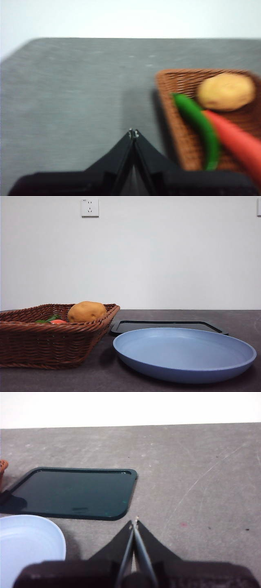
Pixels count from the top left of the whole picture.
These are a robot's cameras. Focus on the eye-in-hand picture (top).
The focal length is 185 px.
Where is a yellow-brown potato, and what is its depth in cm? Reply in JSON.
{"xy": [226, 92], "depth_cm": 29.5}
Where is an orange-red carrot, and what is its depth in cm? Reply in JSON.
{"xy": [237, 138], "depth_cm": 24.3}
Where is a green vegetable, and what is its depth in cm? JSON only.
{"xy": [199, 126], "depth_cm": 26.6}
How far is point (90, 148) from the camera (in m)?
0.267
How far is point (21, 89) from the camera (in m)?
0.390
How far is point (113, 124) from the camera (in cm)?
31.0
